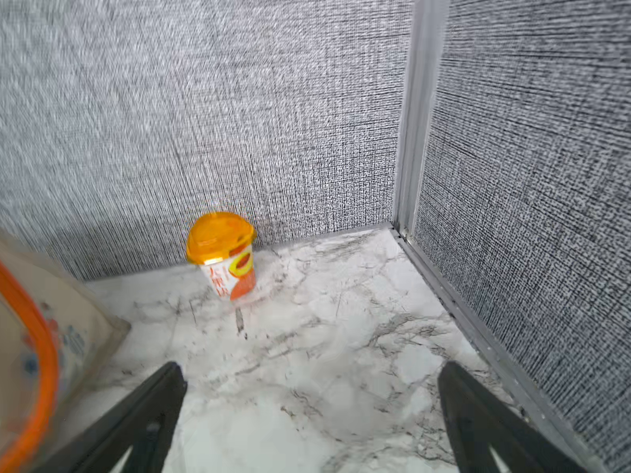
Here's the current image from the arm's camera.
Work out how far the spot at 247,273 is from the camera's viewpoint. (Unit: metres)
0.409 m from the camera.
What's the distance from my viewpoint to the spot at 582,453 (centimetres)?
Roughly 24.4 cm.
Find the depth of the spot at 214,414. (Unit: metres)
0.290 m.
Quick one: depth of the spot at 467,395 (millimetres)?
80 mm, roughly.
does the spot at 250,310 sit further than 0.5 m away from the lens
Nope.
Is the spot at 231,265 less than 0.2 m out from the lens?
Nope.
